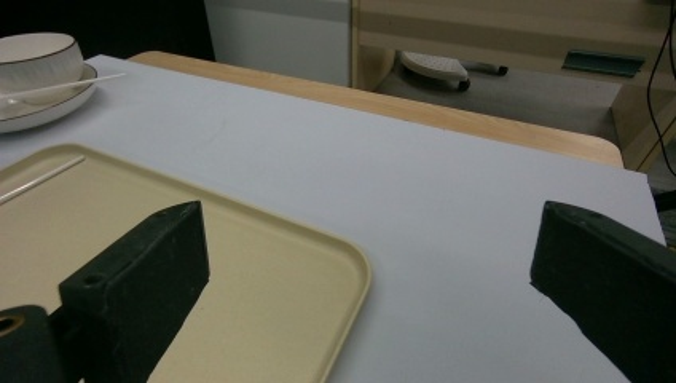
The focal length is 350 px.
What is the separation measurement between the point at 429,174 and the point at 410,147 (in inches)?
1.90

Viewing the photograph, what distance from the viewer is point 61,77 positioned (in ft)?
1.397

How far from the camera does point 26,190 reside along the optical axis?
1.075 ft

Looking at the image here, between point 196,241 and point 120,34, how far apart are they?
1.366 metres

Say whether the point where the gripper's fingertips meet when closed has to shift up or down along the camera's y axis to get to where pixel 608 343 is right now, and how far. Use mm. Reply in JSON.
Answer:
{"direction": "down", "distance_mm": 27}

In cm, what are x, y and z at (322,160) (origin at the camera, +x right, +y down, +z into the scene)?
(-1.5, -3.2, 36.2)

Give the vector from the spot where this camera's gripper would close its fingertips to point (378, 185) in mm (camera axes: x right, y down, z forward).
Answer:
(30, -11, 217)

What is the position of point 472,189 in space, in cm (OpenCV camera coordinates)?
(12.7, -0.2, 32.4)

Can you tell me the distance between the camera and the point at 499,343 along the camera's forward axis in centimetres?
21.5

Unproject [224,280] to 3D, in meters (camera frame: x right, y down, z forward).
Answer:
(-0.082, 0.064, 0.250)

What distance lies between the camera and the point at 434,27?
1.272 metres

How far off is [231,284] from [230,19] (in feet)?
5.201

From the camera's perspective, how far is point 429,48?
132.9cm

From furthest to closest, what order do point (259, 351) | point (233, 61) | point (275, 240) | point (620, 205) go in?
point (233, 61) > point (620, 205) > point (275, 240) > point (259, 351)

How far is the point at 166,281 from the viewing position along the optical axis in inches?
2.88

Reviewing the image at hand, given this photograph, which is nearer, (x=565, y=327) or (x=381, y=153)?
(x=565, y=327)

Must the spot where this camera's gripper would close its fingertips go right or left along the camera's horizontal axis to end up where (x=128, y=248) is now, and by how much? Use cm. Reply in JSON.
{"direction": "left", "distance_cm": 5.0}

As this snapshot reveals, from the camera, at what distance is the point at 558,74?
1.200 meters

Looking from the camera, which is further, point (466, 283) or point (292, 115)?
point (292, 115)

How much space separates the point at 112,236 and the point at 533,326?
0.320 m

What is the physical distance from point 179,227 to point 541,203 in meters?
0.318

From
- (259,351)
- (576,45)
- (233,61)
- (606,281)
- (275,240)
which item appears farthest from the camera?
(233,61)

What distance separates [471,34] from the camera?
4.062 feet

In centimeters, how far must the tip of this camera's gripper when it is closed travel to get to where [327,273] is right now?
15.2

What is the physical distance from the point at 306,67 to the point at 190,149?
127.7cm

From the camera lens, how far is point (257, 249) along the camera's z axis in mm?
270

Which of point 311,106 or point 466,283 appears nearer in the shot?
point 466,283
